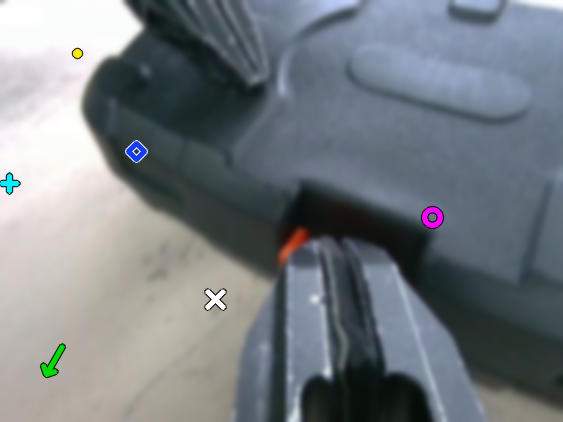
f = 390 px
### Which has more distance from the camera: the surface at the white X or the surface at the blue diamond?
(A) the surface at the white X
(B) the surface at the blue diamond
A

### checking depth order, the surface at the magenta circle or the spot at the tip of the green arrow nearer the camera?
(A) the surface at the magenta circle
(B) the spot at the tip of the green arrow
A

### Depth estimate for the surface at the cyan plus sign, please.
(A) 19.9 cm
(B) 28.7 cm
A

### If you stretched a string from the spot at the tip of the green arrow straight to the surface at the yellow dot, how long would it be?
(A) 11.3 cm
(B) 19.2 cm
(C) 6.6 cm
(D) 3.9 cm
B

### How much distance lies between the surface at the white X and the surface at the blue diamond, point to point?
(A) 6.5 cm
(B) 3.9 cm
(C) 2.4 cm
A

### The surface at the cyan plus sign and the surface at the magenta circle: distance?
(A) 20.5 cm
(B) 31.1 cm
A

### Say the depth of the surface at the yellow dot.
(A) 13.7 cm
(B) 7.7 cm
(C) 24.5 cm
C

